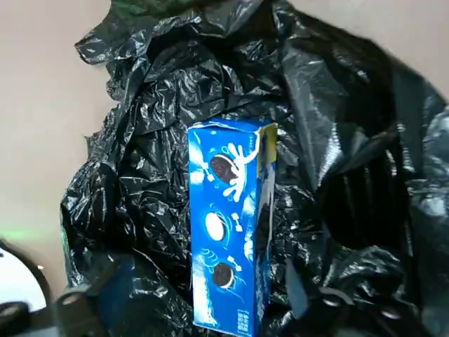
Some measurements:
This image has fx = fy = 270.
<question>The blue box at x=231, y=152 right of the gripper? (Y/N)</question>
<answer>Y</answer>
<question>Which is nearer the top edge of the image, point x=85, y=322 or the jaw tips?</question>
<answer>the jaw tips</answer>
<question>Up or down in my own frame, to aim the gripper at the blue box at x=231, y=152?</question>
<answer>up</answer>
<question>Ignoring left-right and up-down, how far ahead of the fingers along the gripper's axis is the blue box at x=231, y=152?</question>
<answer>0.039 m</answer>
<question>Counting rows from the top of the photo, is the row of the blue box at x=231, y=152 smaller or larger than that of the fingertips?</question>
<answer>smaller</answer>
